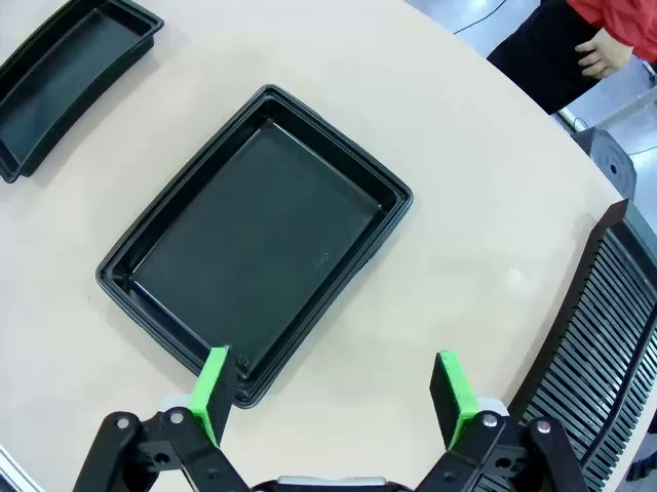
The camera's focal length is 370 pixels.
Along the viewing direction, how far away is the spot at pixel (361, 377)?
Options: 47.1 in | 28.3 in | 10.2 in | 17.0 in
10.2 in
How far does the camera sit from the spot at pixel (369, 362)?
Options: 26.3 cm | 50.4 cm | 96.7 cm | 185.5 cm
26.3 cm
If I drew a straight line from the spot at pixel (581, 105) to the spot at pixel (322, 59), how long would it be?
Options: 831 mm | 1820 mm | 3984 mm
1820 mm
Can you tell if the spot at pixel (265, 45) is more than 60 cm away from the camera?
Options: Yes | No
No
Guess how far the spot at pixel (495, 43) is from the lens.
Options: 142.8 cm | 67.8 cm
142.8 cm
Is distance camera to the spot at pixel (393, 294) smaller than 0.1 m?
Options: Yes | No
No
